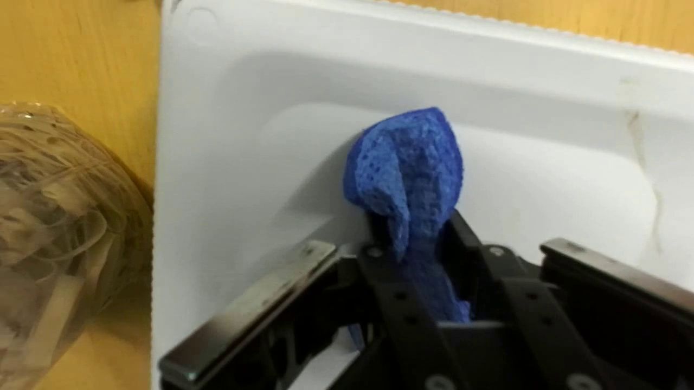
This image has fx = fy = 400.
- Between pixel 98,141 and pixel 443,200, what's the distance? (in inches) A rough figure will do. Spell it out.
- twelve inches
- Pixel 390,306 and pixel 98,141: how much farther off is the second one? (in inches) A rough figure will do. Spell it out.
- nine inches
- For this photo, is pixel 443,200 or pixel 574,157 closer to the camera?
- pixel 443,200
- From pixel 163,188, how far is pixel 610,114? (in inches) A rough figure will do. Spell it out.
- eight inches
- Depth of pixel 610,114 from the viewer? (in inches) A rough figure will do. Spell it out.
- six inches
